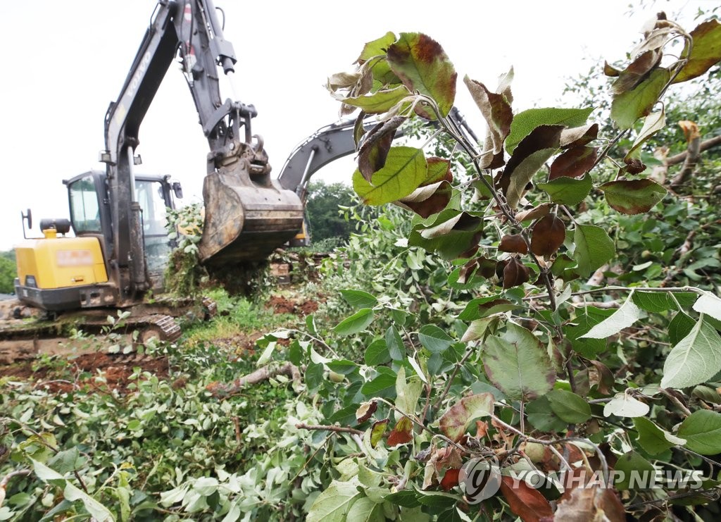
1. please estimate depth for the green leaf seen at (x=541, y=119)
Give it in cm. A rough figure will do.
38
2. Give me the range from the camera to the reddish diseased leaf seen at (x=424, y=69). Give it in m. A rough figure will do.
0.36
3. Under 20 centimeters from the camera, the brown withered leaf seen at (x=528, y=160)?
no
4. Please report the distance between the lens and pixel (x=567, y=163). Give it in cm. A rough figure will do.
39
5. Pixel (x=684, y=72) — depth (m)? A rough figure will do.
0.38
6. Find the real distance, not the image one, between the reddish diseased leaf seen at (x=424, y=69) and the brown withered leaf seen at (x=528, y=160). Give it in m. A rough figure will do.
0.12
